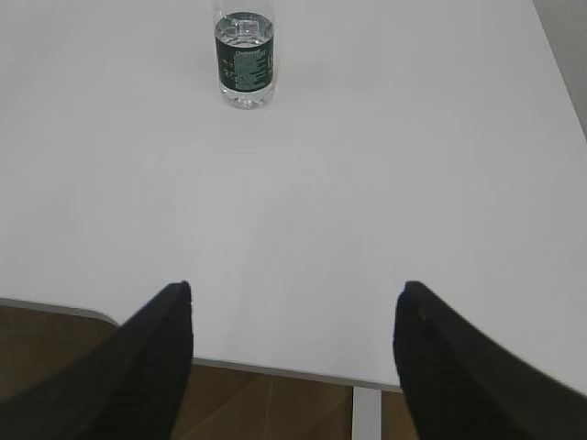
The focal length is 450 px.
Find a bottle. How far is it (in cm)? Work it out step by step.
Position in the image: (245, 56)
Endpoints: (216, 55), (273, 55)
Size in the image = 273 − 216 = 57 px
Real size ≈ 5.6 cm
Distance = focal length × real size ÷ size in the image = 450 × 5.6 ÷ 57 = 44.2 cm
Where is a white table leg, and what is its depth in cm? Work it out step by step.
Position in the image: (367, 414)
Endpoints: (353, 413), (381, 413)
Size in the image = 381 − 353 = 28 px
Real size ≈ 5.4 cm
Distance = focal length × real size ÷ size in the image = 450 × 5.4 ÷ 28 = 86.8 cm
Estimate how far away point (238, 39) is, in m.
0.427
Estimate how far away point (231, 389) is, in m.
0.935
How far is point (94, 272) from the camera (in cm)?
36.5
